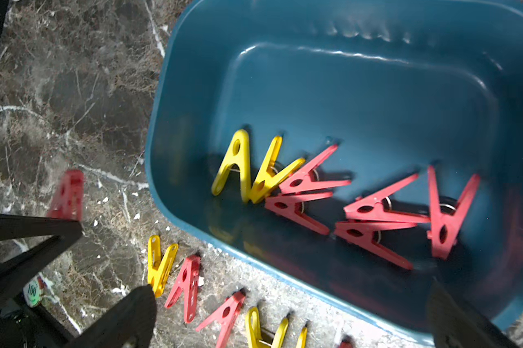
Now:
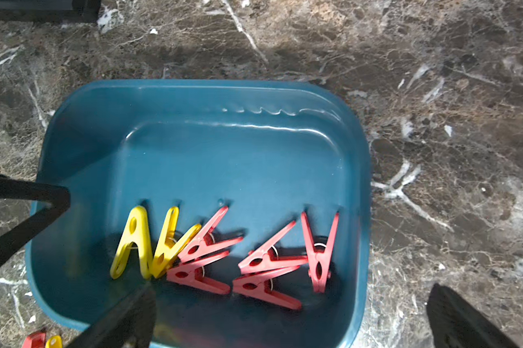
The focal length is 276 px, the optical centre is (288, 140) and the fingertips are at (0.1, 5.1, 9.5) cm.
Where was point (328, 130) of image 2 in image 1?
[484, 71]
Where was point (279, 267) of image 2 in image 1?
[392, 221]
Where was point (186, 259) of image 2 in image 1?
[287, 191]
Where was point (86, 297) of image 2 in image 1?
[189, 205]
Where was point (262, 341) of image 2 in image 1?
[363, 289]
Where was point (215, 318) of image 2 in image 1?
[312, 254]
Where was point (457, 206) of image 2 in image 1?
out of view
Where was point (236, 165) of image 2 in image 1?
[352, 102]
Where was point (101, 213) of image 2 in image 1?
[206, 132]
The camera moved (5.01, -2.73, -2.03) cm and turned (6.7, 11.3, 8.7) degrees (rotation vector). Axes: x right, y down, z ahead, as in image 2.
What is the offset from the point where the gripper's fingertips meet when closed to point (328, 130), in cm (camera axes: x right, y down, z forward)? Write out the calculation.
In image 1: (484, 71)
Lens distortion: small
Without the rotation = (484, 71) rotated by (-6.7, -11.3, -8.7) degrees = (400, 88)
Parallax in x = 400 − 328 = 72 px
Pixels from centre = 400 − 288 = 112 px
Depth = (focal length × move right − pixels from centre × move ahead) ÷ parallax = (276 × 5.01 − 112 × (-2.03)) ÷ 72 = (1382.76 − (-227.36)) ÷ 72 = 1610.12 ÷ 72 = 22.4 cm
Right of the camera = (x − centre x) × depth ÷ focal length = (328 − 288) × 22.4 ÷ 276 = 3.2 cm
Down from the camera = (y − centre y) × depth ÷ focal length = (130 − 140) × 22.4 ÷ 276 = -0.8 cm
From the fingertips = (right, down, depth) − fingertips = (3.2, -0.8, 22.4) − (0.1, 5.1, 9.5) = (3.1, -5.9, 12.9) cm
Is that point where the fingertips would close? no
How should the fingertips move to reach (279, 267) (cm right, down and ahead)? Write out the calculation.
In image 1: (392, 221)
Lens distortion: small
Without the rotation = (392, 221) rotated by (-6.7, -11.3, -8.7) degrees = (349, 239)
Parallax in x = 349 − 279 = 70 px
Pixels from centre = 349 − 288 = 61 px
Depth = (focal length × move right − pixels from centre × move ahead) ÷ parallax = (276 × 5.01 − 61 × (-2.03)) ÷ 70 = (1382.76 − (-123.83)) ÷ 70 = 1506.59 ÷ 70 = 21.5 cm
Right of the camera ≈ -0.8 cm
Down from the camera ≈ 9.2 cm
From the fingertips = (right, down, depth) − fingertips = (-0.8, 9.2, 21.5) − (0.1, 5.1, 9.5) = (-0.9, 4.1, 12.0) cm
Is that point where the fingertips would close? no
